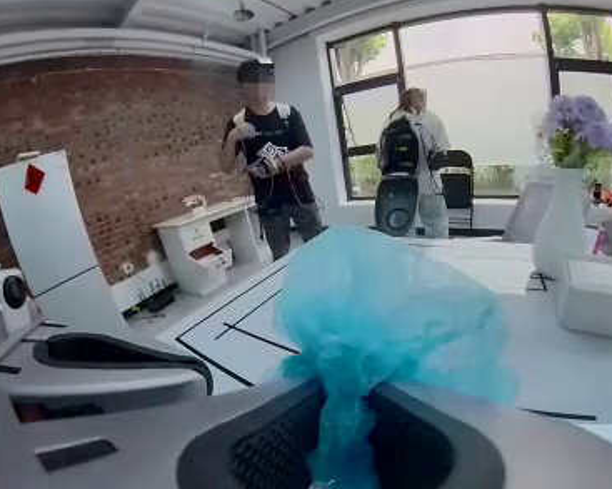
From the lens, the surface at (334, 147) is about 3241mm away.
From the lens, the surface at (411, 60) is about 2452mm away.
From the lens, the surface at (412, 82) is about 2540mm away.
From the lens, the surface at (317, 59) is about 2829mm away.
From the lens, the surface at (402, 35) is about 2378mm away.
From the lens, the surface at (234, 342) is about 396mm away.
